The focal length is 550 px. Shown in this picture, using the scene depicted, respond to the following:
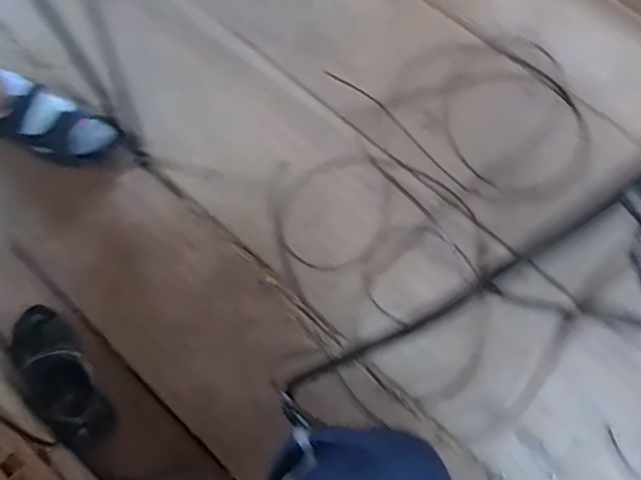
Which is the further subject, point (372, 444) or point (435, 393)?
point (435, 393)

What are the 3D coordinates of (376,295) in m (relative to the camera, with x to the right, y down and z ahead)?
(0.095, 0.094, 0.932)

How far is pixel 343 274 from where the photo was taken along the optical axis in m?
0.942

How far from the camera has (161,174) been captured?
39.33 inches

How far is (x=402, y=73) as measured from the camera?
3.509 ft

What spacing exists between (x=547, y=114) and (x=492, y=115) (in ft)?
0.323

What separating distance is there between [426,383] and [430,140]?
17.80 inches

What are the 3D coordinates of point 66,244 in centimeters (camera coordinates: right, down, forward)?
(-44.0, 0.8, 95.6)

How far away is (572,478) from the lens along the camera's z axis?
2.873 feet

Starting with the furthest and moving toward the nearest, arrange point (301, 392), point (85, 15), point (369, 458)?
point (85, 15)
point (301, 392)
point (369, 458)

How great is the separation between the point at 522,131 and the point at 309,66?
42.3 cm

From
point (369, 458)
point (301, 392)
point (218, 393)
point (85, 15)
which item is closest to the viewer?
point (369, 458)

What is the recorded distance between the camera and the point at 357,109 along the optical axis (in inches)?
40.79

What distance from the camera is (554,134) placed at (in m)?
1.035

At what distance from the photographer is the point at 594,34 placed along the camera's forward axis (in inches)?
41.04

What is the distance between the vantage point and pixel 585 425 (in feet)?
2.958

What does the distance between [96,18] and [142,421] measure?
0.759 meters

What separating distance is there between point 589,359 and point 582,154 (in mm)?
375

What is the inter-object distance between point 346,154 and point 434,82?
0.785 feet

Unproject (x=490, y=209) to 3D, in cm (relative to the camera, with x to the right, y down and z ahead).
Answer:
(30.7, -5.6, 99.7)

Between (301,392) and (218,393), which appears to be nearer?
(301,392)

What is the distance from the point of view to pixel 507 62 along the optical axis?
104.7cm

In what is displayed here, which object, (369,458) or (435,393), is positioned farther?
(435,393)
